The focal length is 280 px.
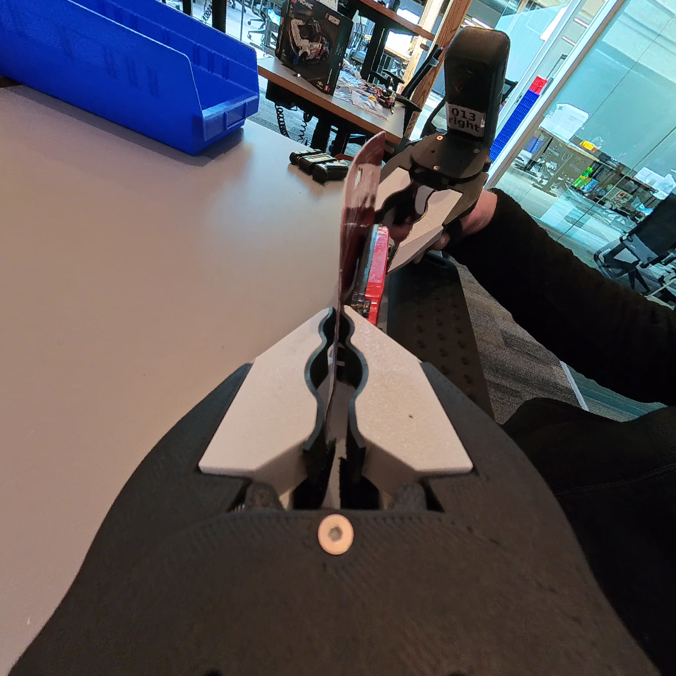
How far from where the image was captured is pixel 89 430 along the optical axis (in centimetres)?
15.7

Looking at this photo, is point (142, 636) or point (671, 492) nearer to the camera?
point (142, 636)

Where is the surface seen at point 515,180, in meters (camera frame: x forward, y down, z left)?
(3.920, -2.183, -2.450)

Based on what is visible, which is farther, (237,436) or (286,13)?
(286,13)

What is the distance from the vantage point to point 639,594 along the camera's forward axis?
0.573 feet

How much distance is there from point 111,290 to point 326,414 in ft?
0.616

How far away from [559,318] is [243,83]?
0.599m

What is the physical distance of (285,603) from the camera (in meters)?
0.042

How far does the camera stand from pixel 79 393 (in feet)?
0.547

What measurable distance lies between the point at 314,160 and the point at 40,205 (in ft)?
1.176

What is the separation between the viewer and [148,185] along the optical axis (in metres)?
0.309

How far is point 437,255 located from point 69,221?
42.1cm

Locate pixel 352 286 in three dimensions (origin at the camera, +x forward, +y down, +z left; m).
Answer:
(0.167, -0.030, -0.008)

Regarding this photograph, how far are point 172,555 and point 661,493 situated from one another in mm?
296

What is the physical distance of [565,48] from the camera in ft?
11.137

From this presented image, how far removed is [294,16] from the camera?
1.351 metres

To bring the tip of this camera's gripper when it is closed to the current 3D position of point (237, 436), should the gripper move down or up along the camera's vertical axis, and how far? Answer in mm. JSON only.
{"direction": "down", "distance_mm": 40}

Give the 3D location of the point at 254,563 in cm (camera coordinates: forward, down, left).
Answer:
(4.6, 3.6, 1.4)

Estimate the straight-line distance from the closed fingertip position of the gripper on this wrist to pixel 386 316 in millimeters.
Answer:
165

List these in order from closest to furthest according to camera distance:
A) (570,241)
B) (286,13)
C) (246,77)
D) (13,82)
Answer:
(13,82), (246,77), (286,13), (570,241)

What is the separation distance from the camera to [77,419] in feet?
0.520

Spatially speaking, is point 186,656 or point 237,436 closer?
point 186,656

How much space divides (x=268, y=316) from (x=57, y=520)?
0.173 meters

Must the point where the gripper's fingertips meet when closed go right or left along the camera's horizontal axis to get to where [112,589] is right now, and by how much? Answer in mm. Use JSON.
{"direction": "left", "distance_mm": 37}

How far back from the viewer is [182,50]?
17.61 inches

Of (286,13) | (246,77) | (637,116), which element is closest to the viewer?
(246,77)

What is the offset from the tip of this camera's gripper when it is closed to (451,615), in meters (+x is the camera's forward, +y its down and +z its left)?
(-0.111, 0.055, -0.016)
